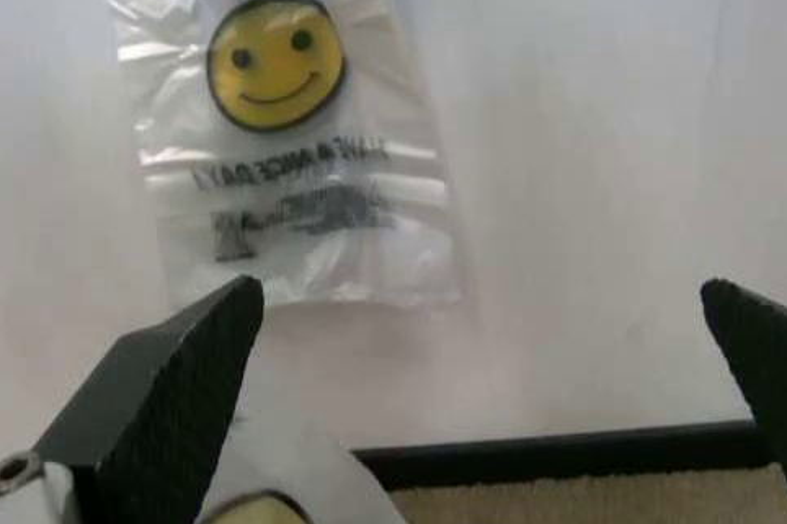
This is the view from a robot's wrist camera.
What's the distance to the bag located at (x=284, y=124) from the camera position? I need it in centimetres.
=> 49.2 centimetres
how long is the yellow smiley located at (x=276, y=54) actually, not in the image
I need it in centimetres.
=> 11.9 centimetres
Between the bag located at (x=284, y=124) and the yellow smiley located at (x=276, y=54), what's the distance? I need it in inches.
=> 1.9 inches
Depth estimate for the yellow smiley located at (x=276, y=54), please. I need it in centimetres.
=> 46.8 centimetres
